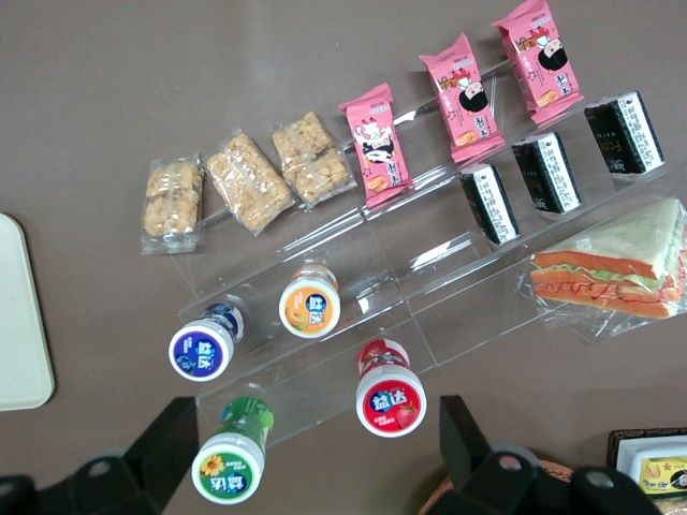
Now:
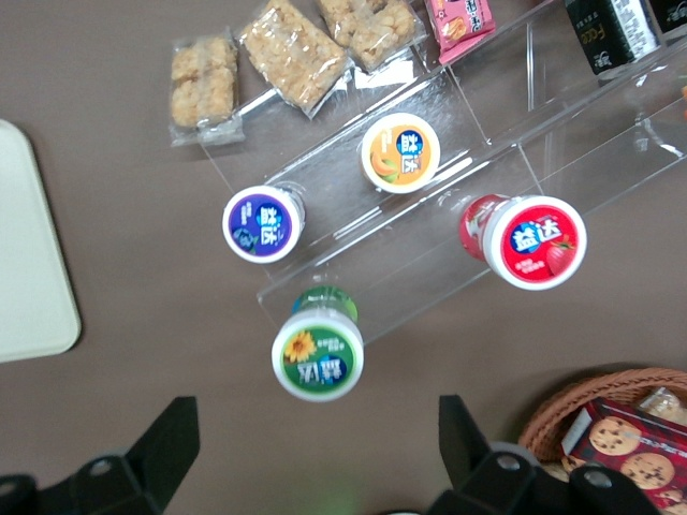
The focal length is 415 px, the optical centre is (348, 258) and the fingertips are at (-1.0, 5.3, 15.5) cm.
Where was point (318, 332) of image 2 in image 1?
[227, 456]
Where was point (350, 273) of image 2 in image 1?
[272, 385]
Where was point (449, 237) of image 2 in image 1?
[350, 365]
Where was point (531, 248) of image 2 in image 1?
[385, 408]
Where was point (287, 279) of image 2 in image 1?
[222, 387]
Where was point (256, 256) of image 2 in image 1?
[193, 376]
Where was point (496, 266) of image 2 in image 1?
[360, 419]
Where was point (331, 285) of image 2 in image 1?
[254, 397]
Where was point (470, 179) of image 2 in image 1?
[367, 323]
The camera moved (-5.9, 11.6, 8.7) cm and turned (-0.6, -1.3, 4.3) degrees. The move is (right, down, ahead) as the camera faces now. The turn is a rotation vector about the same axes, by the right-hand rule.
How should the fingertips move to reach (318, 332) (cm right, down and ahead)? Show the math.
Match in image 1: (227, 456)
Lens distortion: small
Without the rotation = (227, 456) rotated by (0.6, 1.3, -4.3) degrees = (253, 458)
Shift in y = 458 - 332 = 126 px
Pixels from centre = 458 - 258 = 200 px
Depth = (focal length * move down - pixels from centre * move ahead) / shift = (415 * 11.6 - 200 * 8.7) / 126 = (4814 - 1740) / 126 = 3074 / 126 = 24.4 cm
Right of the camera = (x - centre x) * depth / focal length = (318 - 348) * 24.4 / 415 = -1.8 cm
Down from the camera = (y - centre y) * depth / focal length = (332 - 258) * 24.4 / 415 = 4.4 cm
From the fingertips = (right, down, depth) - fingertips = (-1.8, 4.4, 24.4) - (-1.0, 5.3, 15.5) = (-0.8, -0.9, 8.9) cm
Between the fingers? no
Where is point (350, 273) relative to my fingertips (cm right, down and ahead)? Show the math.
Match in image 1: (272, 385)
Lens distortion: small
Without the rotation = (272, 385) rotated by (0.6, 1.3, -4.3) degrees = (291, 385)
Shift in y = 385 - 273 = 112 px
Pixels from centre = 385 - 258 = 127 px
Depth = (focal length * move down - pixels from centre * move ahead) / shift = (415 * 11.6 - 127 * 8.7) / 112 = (4814 - 1104.9) / 112 = 3709.1 / 112 = 33.1 cm
Right of the camera = (x - centre x) * depth / focal length = (350 - 348) * 33.1 / 415 = 0.2 cm
Down from the camera = (y - centre y) * depth / focal length = (273 - 258) * 33.1 / 415 = 1.2 cm
From the fingertips = (right, down, depth) - fingertips = (0.2, 1.2, 33.1) - (-1.0, 5.3, 15.5) = (1.2, -4.1, 17.6) cm
Between the fingers? no
